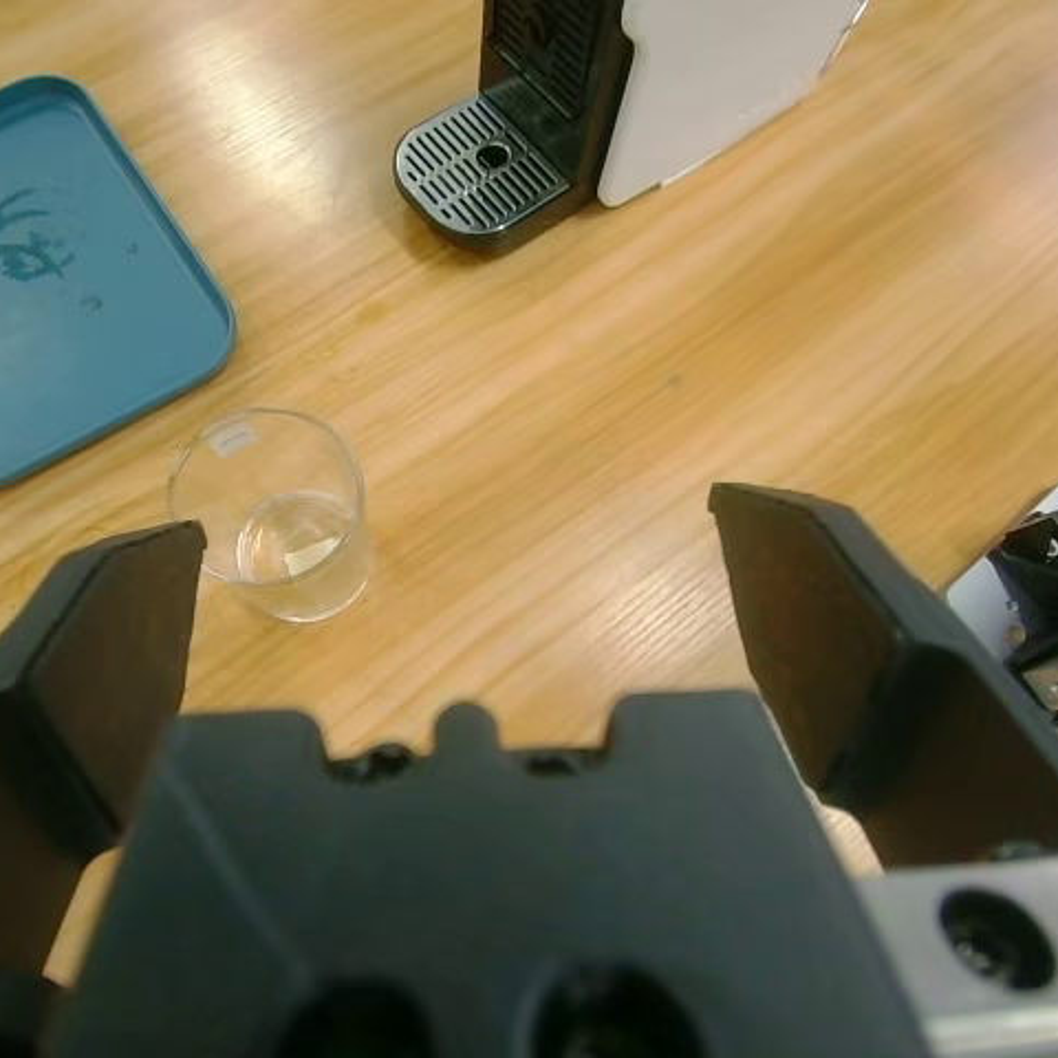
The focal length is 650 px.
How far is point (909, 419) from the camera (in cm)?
35.3
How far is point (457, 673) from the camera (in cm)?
31.0
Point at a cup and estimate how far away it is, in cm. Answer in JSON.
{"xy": [270, 479], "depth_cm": 33.2}
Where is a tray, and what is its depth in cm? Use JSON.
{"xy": [29, 296], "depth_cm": 35.4}
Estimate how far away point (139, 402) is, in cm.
33.1
